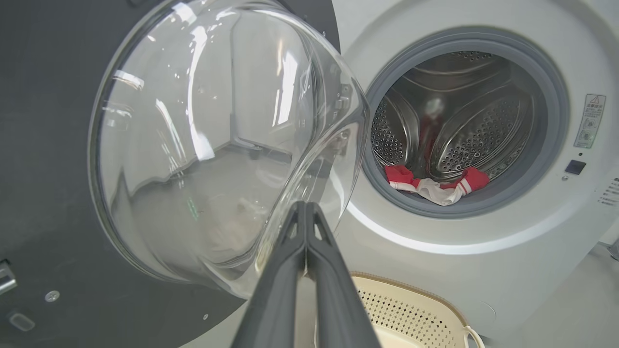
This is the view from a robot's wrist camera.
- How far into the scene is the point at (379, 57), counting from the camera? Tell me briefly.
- Approximately 393 mm.
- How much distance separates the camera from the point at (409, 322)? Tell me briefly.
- It's 544 mm away.
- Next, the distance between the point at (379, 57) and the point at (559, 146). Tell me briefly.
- It's about 315 mm.
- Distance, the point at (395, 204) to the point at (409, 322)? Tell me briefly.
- approx 287 mm
